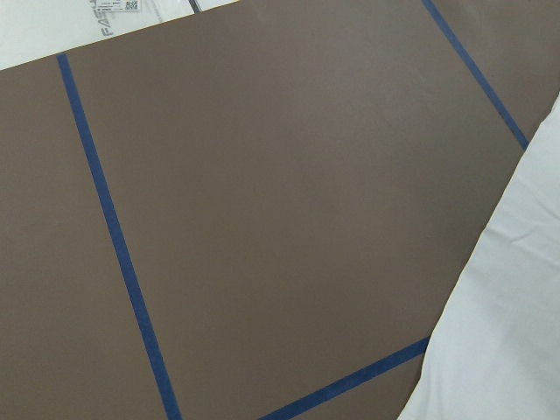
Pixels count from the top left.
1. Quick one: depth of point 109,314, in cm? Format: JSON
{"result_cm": 33.4}
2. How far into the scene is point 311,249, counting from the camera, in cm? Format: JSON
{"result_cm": 36.2}
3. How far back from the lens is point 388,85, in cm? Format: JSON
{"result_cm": 42.7}
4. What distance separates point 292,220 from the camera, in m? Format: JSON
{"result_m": 0.371}
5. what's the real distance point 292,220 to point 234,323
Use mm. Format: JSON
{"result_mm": 104}
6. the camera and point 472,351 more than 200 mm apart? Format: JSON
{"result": true}
